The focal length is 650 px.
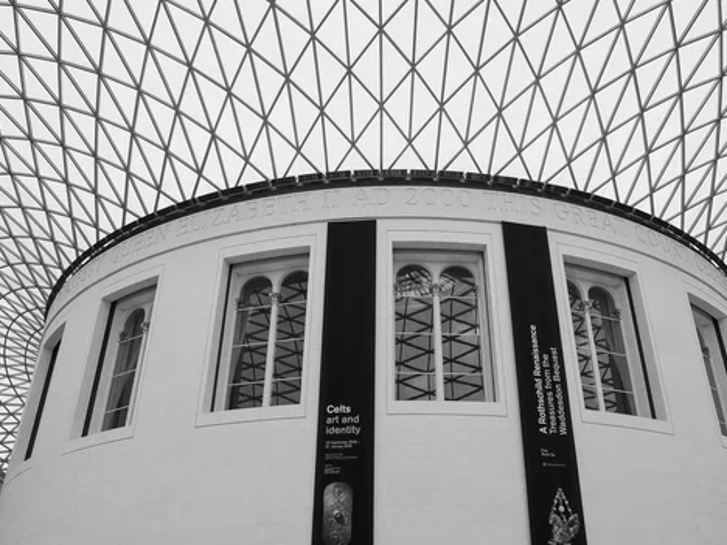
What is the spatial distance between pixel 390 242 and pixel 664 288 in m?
9.66

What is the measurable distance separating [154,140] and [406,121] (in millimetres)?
11202

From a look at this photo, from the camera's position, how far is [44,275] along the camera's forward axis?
39897mm

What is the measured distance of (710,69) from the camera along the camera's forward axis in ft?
85.8

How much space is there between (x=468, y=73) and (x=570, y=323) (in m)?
11.8

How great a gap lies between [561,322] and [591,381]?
9.01 meters

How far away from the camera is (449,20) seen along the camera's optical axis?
24.8 m

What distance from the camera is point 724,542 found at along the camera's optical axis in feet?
56.8

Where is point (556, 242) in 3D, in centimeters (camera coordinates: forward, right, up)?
(2103, 637, 97)

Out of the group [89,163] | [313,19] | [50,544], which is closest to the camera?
[50,544]

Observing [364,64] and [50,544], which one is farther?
[364,64]

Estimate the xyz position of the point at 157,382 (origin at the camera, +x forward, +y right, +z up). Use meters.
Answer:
(19.89, -6.25, -3.37)

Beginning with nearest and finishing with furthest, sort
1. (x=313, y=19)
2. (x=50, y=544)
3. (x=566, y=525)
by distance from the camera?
(x=566, y=525), (x=50, y=544), (x=313, y=19)

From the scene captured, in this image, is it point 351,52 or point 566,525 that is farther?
point 351,52

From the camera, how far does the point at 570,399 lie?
58.7 feet

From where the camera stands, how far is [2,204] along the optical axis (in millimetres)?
35549

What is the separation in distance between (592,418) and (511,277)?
480 centimetres

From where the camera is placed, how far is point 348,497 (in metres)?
16.3

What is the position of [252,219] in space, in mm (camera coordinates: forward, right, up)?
(21920, -3694, 1753)

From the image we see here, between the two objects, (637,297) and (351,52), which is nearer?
(637,297)

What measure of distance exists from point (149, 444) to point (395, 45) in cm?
1699

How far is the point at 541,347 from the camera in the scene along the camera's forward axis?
733 inches

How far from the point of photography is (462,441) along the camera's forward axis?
55.6 ft
